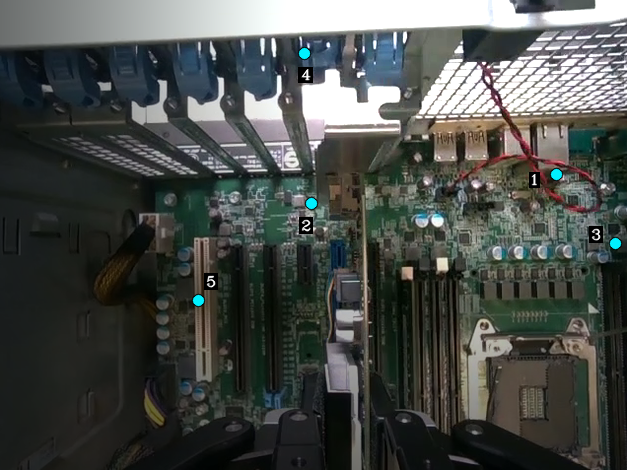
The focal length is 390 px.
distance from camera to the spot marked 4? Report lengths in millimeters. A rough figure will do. Maybe 130 millimeters.
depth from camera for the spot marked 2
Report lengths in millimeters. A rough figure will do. 245 millimeters from the camera.
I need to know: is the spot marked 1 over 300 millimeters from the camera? No
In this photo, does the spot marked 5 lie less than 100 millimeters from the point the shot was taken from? No
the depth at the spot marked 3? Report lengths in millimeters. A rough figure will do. Somewhere near 233 millimeters.
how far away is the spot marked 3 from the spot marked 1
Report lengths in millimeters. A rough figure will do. Around 57 millimeters.
